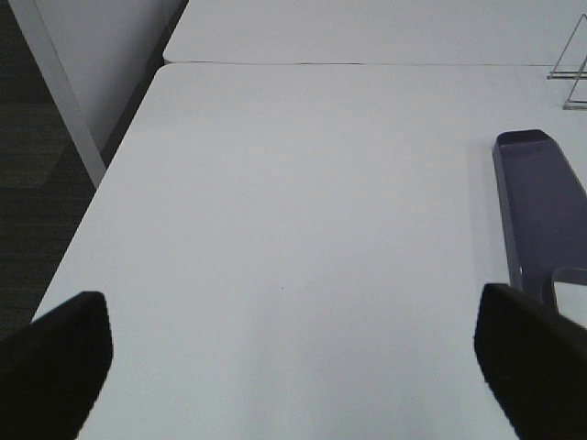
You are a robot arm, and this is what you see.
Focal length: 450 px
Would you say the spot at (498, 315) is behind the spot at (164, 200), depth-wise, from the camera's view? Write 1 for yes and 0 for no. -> 0
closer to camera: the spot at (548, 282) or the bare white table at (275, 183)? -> spot at (548, 282)
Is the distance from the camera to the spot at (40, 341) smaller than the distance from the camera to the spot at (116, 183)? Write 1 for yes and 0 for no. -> 1
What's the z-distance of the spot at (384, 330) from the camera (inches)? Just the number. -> 15.5
